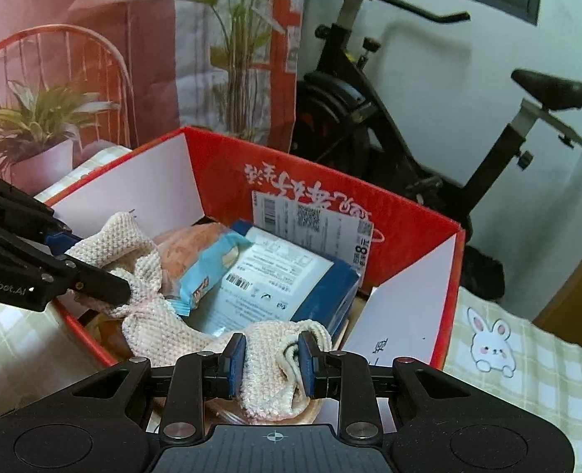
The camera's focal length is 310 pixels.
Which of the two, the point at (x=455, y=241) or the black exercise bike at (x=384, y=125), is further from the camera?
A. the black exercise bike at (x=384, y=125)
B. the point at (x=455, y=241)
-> A. the black exercise bike at (x=384, y=125)
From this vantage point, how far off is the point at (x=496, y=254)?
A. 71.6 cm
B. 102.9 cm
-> B. 102.9 cm
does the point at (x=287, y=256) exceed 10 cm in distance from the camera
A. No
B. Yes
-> B. Yes
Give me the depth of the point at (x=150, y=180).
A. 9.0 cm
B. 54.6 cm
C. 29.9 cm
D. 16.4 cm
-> C. 29.9 cm
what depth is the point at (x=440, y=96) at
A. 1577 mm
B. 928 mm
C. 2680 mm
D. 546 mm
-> B. 928 mm
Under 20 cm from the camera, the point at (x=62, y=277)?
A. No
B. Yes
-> B. Yes
